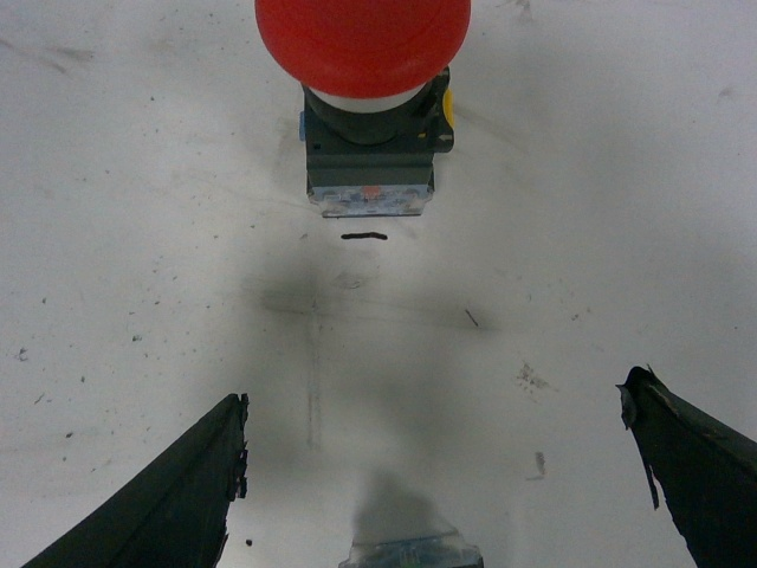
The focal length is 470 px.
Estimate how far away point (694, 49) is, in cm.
16.1
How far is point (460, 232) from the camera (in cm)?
14.9
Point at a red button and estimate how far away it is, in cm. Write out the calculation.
Pixel: (348, 47)
Opposite edges: (269, 49), (458, 49)
Span in pixels = 458 - 269 = 189 px
True span ≈ 3.2 cm
Depth = focal length × true span / span in pixels = 470 × 3.2 / 189 = 8.0 cm
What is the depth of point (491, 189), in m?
0.151
